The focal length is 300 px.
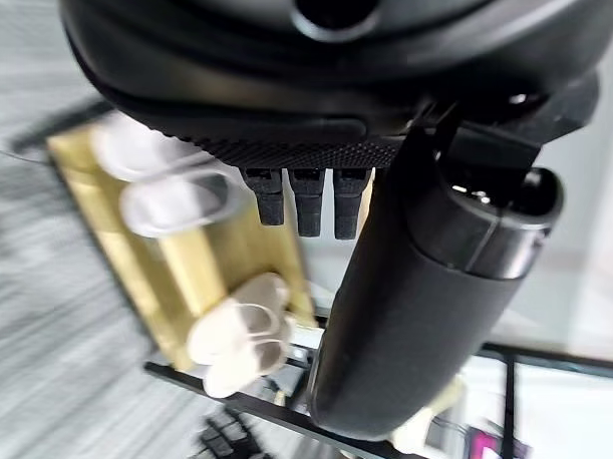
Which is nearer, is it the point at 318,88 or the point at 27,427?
the point at 318,88

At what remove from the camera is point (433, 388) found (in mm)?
73

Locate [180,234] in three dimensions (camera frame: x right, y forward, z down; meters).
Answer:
(-0.199, 0.494, 0.008)

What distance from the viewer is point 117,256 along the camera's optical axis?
1.989ft

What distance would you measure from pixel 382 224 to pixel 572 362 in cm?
66.3

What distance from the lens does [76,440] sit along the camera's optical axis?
0.617 meters

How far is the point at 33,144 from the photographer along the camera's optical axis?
55.4 cm

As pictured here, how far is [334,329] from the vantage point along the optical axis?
78 millimetres

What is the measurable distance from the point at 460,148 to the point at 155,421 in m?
0.931

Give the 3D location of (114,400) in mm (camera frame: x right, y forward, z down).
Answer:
(-416, 674, 374)

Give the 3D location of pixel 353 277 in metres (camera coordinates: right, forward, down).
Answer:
(0.011, 0.069, 0.011)

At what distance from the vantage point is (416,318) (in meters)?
0.060

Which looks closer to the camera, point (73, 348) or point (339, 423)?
point (339, 423)

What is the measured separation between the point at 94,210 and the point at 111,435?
1.621 feet

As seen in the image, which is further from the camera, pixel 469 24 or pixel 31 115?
pixel 31 115

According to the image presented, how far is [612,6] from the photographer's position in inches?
1.46

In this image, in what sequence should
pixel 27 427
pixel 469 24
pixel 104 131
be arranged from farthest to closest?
pixel 27 427, pixel 104 131, pixel 469 24

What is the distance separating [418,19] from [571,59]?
23mm

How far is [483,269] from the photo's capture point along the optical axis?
51 mm

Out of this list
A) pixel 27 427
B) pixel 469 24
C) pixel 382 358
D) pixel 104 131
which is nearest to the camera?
pixel 469 24

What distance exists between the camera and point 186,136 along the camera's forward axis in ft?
0.230

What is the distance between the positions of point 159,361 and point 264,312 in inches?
13.69

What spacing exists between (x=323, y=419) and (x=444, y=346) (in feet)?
0.164
